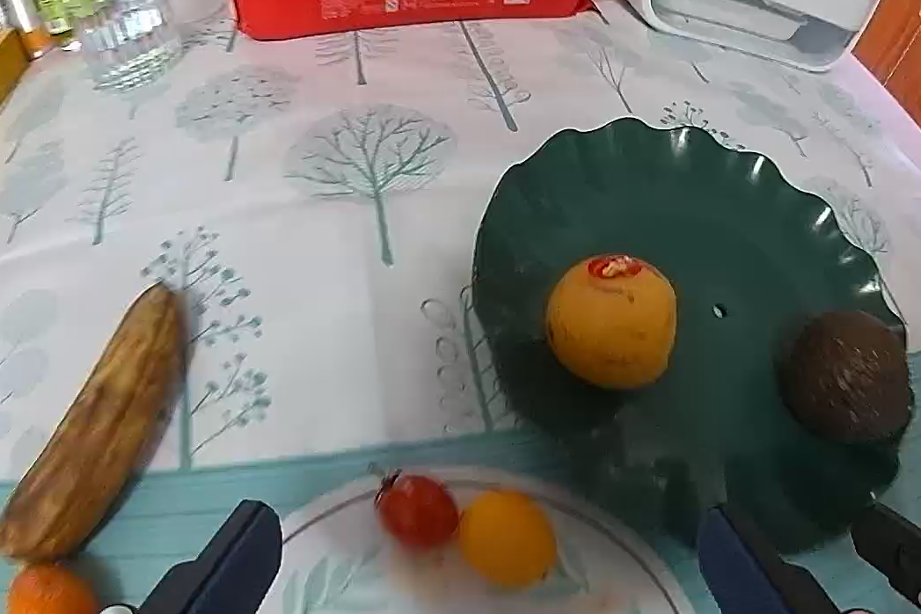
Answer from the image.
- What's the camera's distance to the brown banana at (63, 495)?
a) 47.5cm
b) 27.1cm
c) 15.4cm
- c)
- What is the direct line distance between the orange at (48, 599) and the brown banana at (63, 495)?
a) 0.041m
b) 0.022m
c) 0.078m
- a)
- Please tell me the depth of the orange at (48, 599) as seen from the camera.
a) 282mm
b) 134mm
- b)
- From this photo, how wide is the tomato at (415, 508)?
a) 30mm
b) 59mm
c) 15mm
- a)
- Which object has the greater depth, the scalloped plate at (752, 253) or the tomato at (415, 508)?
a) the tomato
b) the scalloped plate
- b)
